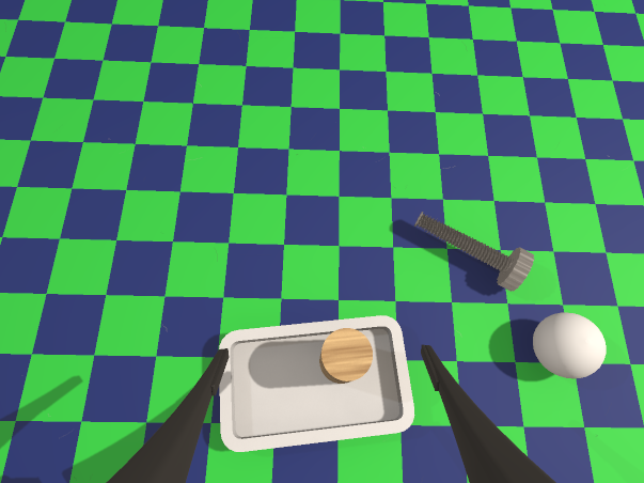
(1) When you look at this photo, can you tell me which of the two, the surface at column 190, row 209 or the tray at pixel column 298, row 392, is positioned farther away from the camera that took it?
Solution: The surface at column 190, row 209
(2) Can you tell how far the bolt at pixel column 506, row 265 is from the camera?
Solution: 28.6 cm
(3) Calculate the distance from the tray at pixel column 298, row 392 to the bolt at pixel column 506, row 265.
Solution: 15.9 cm
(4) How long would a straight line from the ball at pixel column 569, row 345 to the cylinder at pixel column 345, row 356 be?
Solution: 13.3 cm
